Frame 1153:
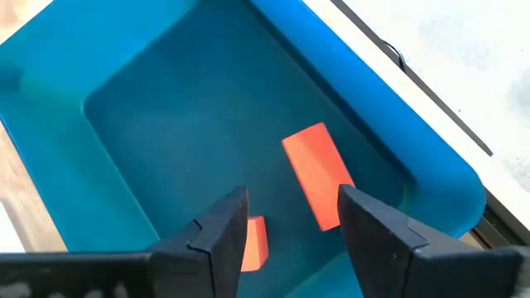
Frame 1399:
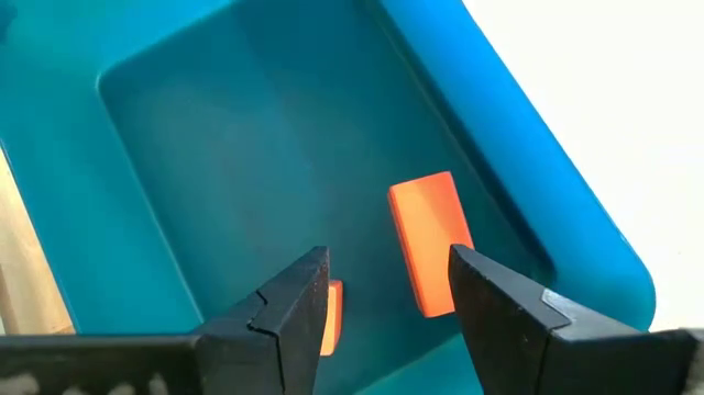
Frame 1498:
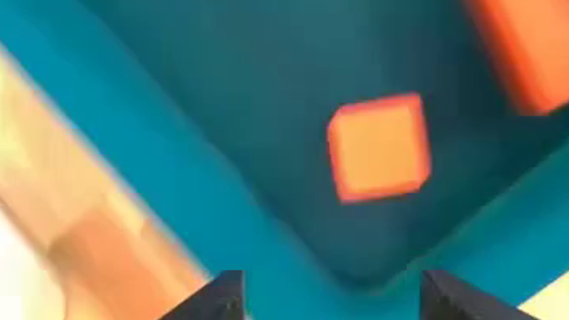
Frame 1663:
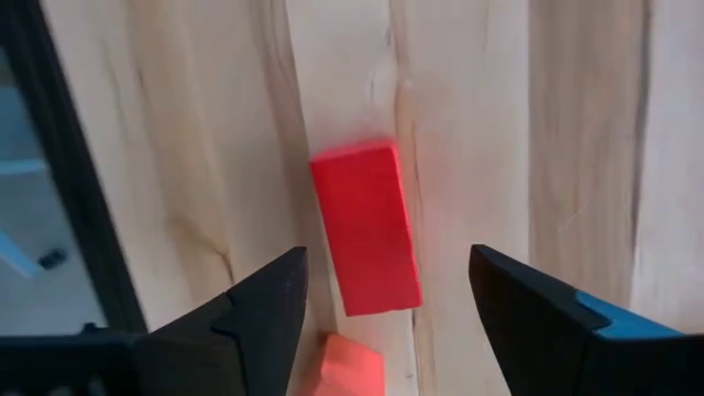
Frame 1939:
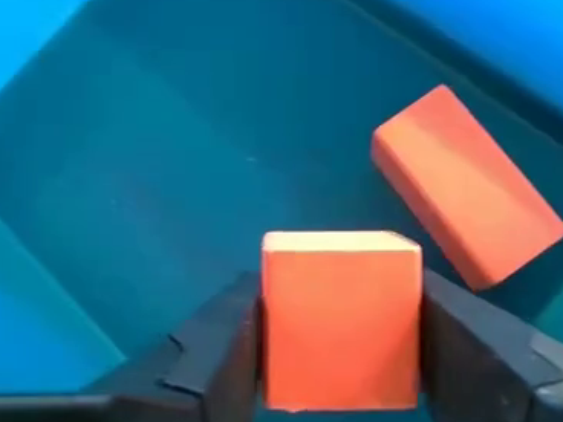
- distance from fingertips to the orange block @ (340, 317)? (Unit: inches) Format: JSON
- {"answer_in": 0.7}
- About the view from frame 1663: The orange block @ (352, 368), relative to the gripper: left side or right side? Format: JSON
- {"answer": "left"}
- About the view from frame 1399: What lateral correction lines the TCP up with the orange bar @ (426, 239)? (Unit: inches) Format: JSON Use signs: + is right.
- {"right_in": 0.8}
